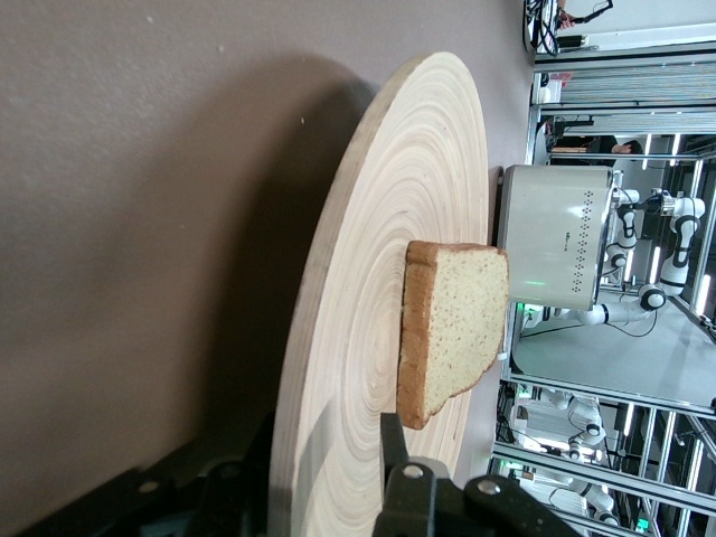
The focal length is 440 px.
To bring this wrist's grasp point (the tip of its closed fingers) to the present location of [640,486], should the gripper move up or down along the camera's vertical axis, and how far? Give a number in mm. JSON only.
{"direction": "down", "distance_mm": 551}

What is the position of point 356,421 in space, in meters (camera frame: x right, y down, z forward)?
(-0.002, 0.065, 0.191)

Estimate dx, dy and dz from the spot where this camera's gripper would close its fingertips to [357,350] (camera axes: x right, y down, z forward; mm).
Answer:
(9, -29, 21)

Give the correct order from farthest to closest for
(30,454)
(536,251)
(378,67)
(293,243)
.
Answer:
(536,251) → (378,67) → (293,243) → (30,454)

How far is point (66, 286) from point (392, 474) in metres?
0.091

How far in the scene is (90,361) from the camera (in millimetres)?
99

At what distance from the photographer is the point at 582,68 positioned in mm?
1195

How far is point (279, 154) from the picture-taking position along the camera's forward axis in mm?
157

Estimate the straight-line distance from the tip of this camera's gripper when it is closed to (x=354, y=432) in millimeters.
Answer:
27

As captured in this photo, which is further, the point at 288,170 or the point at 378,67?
the point at 378,67

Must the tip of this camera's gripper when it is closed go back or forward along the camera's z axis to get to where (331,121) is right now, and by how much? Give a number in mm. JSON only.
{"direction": "forward", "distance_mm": 27}

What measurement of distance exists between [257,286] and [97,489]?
7.4 centimetres

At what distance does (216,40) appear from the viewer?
12.3cm

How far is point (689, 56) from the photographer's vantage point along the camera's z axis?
1.083m

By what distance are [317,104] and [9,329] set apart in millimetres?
134

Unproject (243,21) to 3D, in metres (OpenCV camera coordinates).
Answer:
(-0.036, -0.077, 0.132)

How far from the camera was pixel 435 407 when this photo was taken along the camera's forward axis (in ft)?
0.857

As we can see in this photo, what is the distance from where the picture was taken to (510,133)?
85.4 centimetres

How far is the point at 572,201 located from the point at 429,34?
46.1 centimetres

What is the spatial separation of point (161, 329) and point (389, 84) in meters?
0.106

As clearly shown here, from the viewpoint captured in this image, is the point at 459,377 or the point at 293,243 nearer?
the point at 293,243

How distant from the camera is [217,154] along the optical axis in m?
0.129

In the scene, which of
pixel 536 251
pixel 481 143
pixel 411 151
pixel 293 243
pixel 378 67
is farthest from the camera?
pixel 536 251

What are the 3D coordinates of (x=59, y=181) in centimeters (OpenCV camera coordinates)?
(-6.2, -1.9, 8.8)

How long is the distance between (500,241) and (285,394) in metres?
0.692

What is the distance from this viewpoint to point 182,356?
4.93 inches

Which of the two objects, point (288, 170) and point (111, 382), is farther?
point (288, 170)
